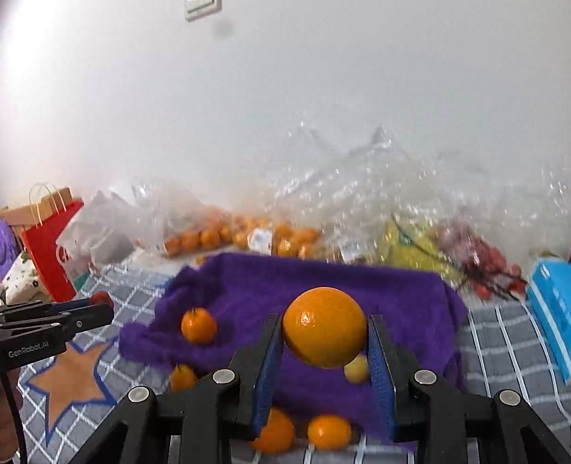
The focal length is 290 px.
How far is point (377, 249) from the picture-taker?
40.1 centimetres

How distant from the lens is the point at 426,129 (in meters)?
0.418

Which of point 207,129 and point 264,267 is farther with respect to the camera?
point 207,129

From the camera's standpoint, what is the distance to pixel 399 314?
1.042 feet

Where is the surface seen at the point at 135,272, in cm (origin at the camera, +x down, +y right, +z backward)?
(7.0, -28.6, -48.7)

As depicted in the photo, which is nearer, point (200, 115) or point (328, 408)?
point (328, 408)

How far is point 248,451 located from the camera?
19.3cm

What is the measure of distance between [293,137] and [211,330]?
0.293m

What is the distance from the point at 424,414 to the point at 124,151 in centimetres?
79.3

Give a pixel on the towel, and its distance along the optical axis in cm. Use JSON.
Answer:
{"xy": [273, 287], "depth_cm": 40.4}

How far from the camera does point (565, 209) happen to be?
0.282 metres

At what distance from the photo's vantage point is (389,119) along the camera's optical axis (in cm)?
43.4

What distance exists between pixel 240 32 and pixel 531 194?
0.586 meters

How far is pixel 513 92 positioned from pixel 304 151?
0.382 meters

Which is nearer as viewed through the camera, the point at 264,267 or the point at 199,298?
the point at 199,298

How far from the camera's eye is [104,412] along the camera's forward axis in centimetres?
22.1

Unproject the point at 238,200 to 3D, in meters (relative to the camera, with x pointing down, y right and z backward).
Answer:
(-0.065, -0.098, -0.590)

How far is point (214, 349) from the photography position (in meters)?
0.308
